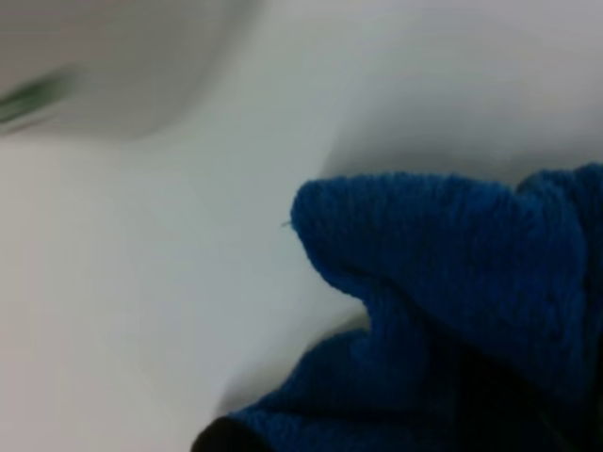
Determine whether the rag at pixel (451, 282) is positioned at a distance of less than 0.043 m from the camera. Nope
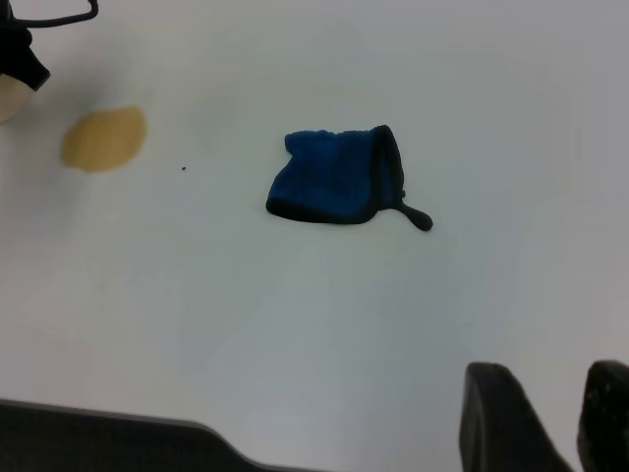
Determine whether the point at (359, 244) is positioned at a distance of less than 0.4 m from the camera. Nope
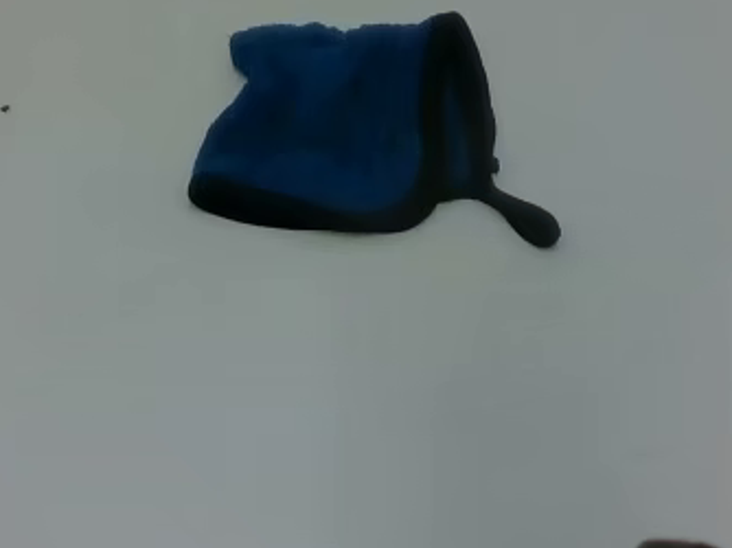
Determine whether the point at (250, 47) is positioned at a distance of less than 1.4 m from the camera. Yep
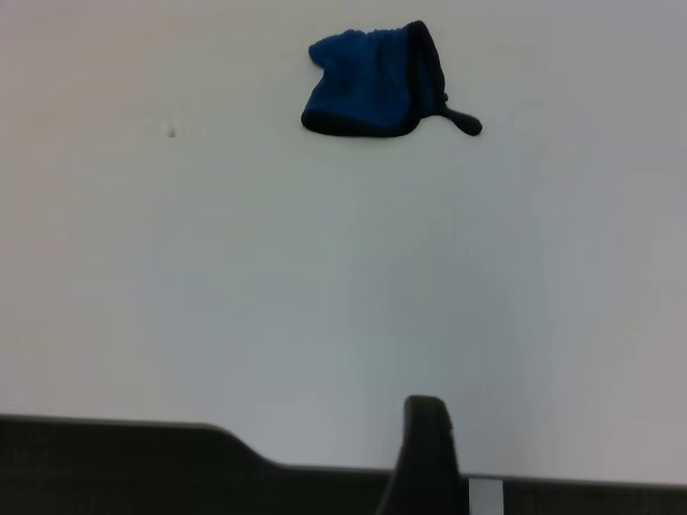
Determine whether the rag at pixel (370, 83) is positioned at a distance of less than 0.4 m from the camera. Nope
